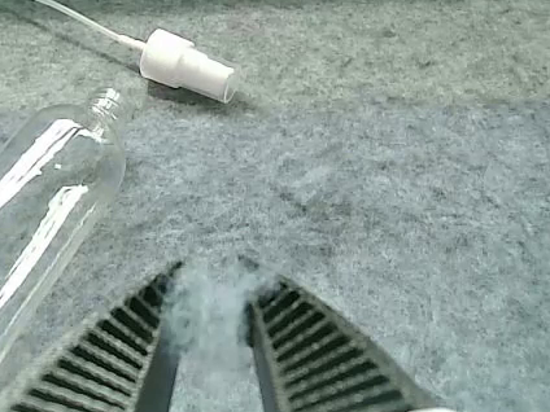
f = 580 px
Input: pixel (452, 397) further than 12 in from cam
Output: nope
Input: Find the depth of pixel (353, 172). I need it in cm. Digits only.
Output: 25.1
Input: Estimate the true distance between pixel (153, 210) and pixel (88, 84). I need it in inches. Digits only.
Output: 3.1
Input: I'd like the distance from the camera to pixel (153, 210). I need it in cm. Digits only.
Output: 22.9
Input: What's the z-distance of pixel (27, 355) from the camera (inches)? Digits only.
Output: 7.5
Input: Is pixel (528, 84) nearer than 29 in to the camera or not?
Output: yep
